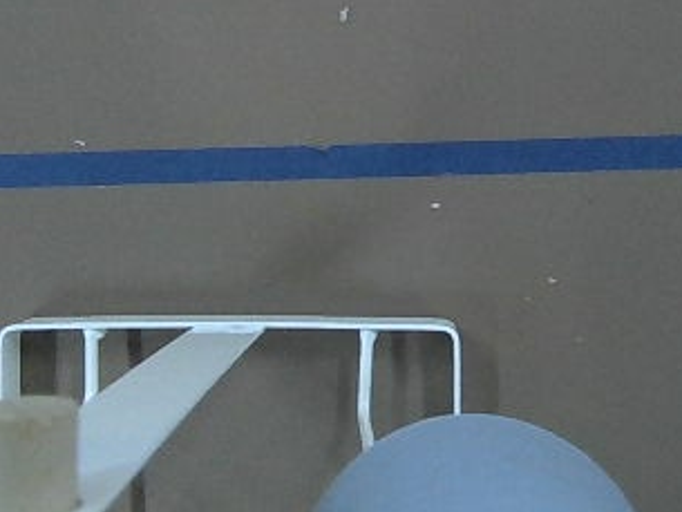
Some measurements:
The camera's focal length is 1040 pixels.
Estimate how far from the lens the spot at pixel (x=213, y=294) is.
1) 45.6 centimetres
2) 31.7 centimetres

2)

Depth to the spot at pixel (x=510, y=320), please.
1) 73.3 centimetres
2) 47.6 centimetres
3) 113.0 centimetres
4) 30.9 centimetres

4)

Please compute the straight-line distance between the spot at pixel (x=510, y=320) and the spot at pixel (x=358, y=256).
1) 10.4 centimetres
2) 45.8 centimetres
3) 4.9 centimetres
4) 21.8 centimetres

3)

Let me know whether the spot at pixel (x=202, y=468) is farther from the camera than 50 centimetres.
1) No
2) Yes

1)

